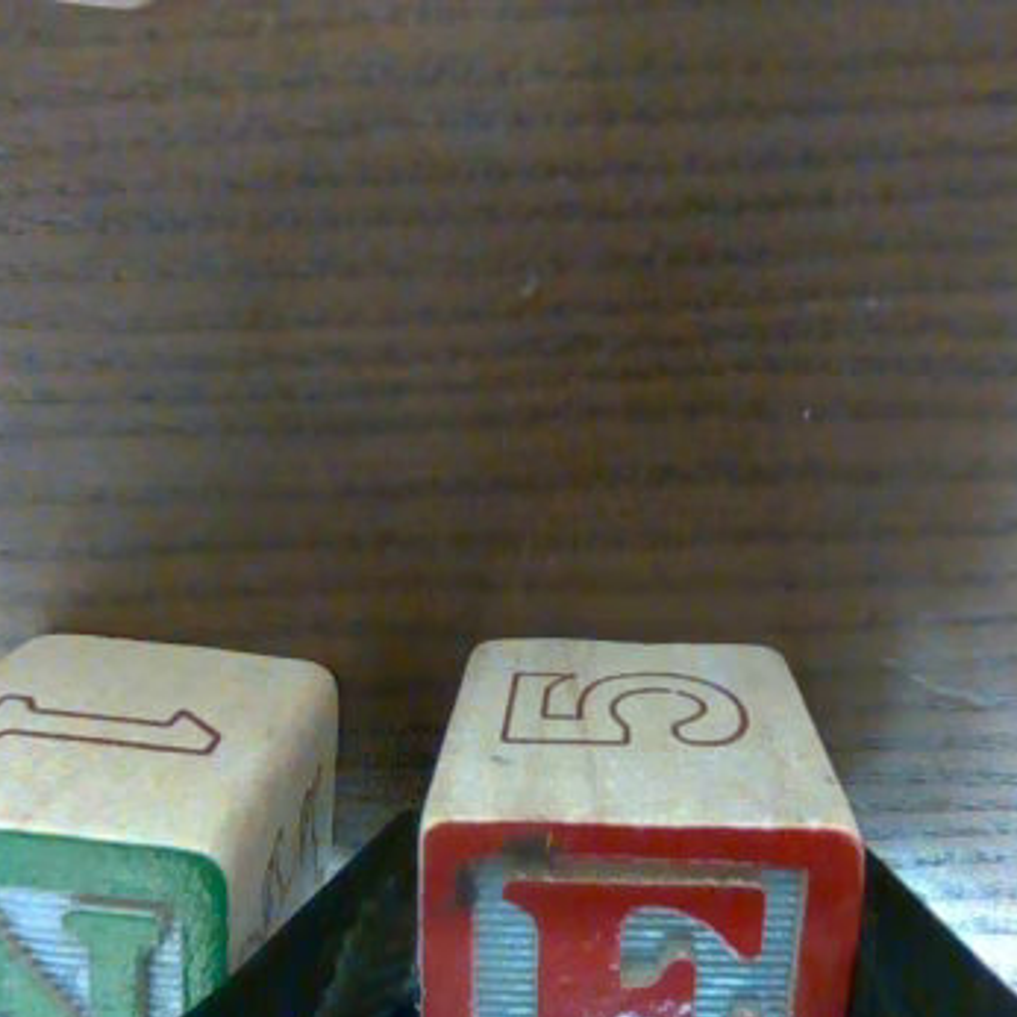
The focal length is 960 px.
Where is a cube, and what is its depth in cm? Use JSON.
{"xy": [639, 827], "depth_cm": 6.4}
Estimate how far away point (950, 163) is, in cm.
7.9
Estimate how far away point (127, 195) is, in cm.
8.0
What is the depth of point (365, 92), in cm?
7.8
